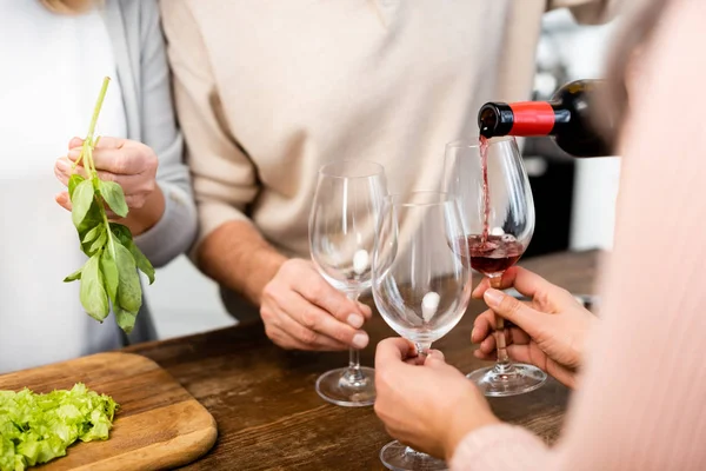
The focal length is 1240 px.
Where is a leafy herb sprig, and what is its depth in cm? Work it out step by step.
Pixel: (106, 241)
Edge pixels: (104, 79), (125, 331)
Size in the image = sqrt((125 - 104)**2 + (331 - 79)**2) = 253 px
Actual size ~ 20.6 cm
Depth = focal length * actual size / size in the image = 1240 * 20.6 / 253 = 101.0 cm
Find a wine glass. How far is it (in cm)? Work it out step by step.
Pixel: (495, 236)
Edge pixels: (484, 141), (512, 393)
Size in the image = sqrt((512 - 484)**2 + (393 - 141)**2) = 254 px
Actual size ~ 21.9 cm
Depth = focal length * actual size / size in the image = 1240 * 21.9 / 254 = 106.9 cm
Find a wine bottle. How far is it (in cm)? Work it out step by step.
Pixel: (552, 119)
Edge pixels: (478, 117), (610, 121)
Size in the image = sqrt((610 - 478)**2 + (121 - 117)**2) = 132 px
Actual size ~ 11.8 cm
Depth = focal length * actual size / size in the image = 1240 * 11.8 / 132 = 110.8 cm
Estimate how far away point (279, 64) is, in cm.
130.0
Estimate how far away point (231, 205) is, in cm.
138.1
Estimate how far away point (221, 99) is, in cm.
132.3
